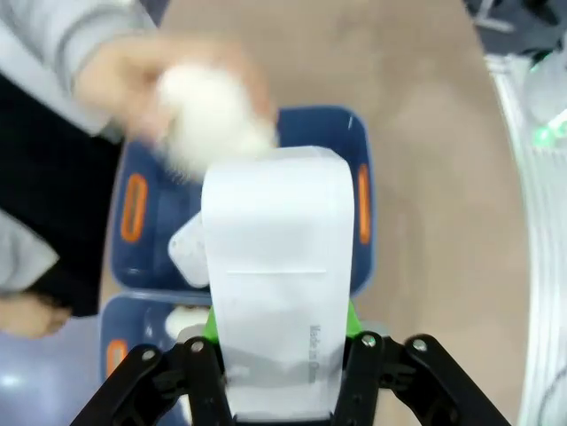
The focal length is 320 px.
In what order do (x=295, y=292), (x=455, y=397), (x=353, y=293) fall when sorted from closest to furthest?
(x=455, y=397), (x=295, y=292), (x=353, y=293)

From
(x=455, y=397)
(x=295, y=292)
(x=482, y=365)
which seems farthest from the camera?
(x=482, y=365)

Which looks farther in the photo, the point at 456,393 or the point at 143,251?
the point at 143,251

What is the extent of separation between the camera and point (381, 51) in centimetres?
44.6

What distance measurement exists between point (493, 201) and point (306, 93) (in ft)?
0.997

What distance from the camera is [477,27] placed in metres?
1.398

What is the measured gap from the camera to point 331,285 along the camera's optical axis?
0.338ft

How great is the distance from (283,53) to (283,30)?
5.7cm

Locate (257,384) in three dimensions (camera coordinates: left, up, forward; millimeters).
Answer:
(10, -66, 115)

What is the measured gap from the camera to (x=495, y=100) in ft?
1.310

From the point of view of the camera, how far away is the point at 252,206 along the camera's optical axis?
0.096 meters

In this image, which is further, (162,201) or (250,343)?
(162,201)

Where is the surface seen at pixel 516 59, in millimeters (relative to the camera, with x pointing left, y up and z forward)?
(-559, 379, 554)

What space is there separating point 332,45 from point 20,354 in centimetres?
214.6

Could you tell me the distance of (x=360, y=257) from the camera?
0.317m

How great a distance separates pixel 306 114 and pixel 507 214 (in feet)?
0.973

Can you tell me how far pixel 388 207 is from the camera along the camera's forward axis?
0.386 m

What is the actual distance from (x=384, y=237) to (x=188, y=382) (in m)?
0.329

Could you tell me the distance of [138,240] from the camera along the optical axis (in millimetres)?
366

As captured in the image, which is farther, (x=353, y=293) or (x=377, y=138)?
(x=377, y=138)

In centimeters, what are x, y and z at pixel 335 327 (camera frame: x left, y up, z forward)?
(-1.8, -3.9, 10.7)

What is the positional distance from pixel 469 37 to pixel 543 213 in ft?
1.180

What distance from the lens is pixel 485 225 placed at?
36.1cm
